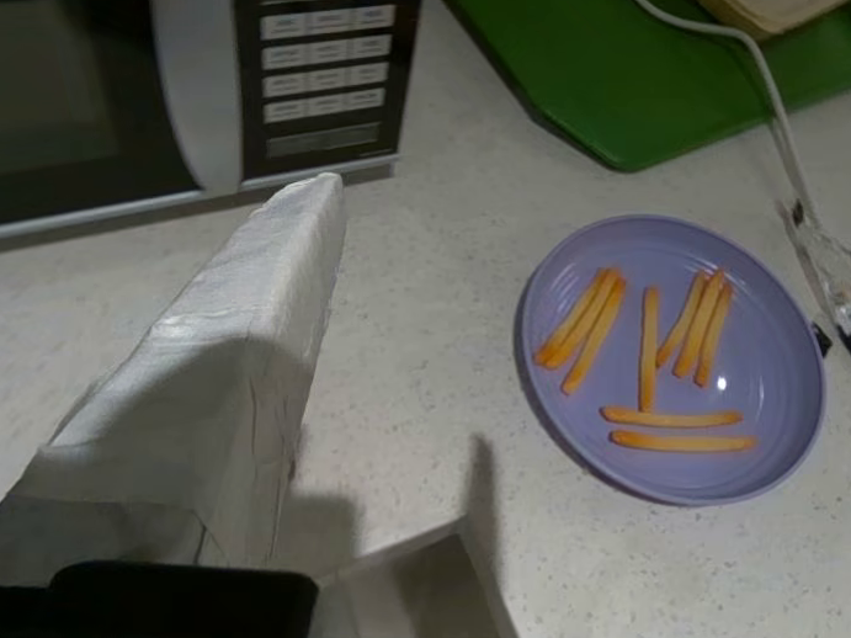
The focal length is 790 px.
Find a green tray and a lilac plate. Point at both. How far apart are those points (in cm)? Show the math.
Green tray: at (639, 85), depth ≈ 59.2 cm
Lilac plate: at (765, 384), depth ≈ 50.2 cm
Gap across the image ≈ 22.0 cm
Depth gap = 59.2 − 50.2 = 9.0 cm
Distance = √(gap across the image² + depth gap²) = √(22.0² + 9.0²) = 23.8 cm
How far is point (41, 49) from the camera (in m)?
0.35
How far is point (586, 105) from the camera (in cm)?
57.0
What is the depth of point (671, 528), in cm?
44.3
